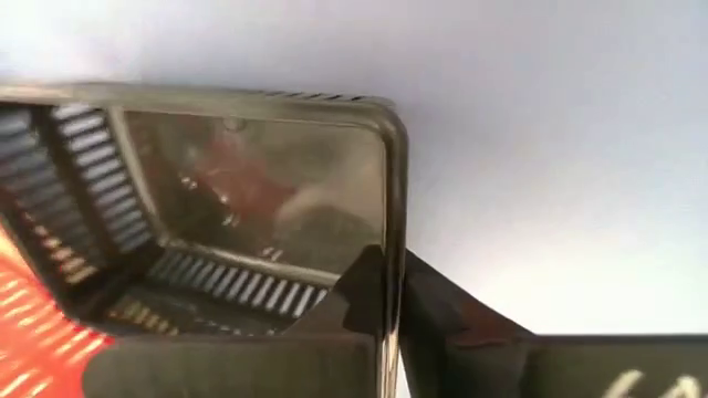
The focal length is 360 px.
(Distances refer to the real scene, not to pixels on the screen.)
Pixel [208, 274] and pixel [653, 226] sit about 18.4 cm from each other.
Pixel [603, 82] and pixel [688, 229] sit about 5.5 cm from each other.
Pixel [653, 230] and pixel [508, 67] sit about 7.1 cm from each other.
